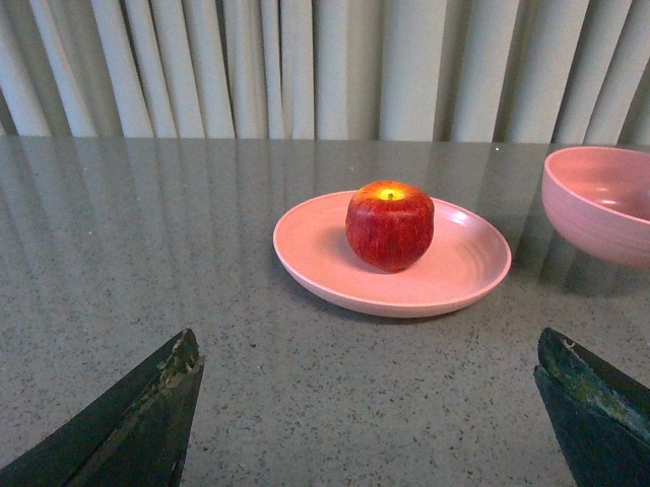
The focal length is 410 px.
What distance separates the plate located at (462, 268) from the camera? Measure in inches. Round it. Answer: 13 in
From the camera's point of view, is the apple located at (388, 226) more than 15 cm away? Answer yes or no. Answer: yes
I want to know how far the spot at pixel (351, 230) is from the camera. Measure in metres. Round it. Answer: 0.32 m
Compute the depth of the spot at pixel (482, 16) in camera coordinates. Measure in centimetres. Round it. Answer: 62 cm
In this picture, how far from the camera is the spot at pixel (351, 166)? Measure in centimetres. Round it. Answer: 59 cm
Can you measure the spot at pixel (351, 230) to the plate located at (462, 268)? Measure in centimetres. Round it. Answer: 10 cm
